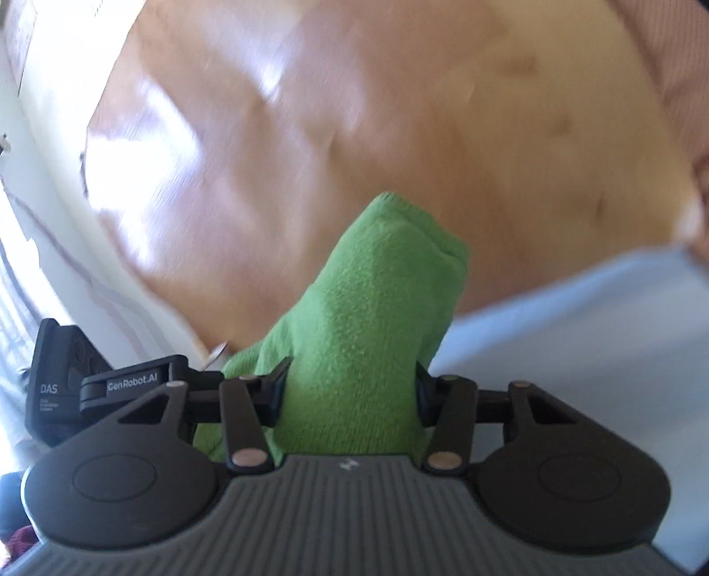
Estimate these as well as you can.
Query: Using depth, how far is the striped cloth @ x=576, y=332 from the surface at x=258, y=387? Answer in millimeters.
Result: about 277 millimeters
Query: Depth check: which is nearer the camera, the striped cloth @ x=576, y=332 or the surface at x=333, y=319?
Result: the surface at x=333, y=319
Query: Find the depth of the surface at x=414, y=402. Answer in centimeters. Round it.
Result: about 10 centimeters
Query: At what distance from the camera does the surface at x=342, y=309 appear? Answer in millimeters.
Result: about 116 millimeters
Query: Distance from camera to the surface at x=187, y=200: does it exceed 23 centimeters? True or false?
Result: true
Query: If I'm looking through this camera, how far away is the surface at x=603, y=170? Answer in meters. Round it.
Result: about 0.19 meters
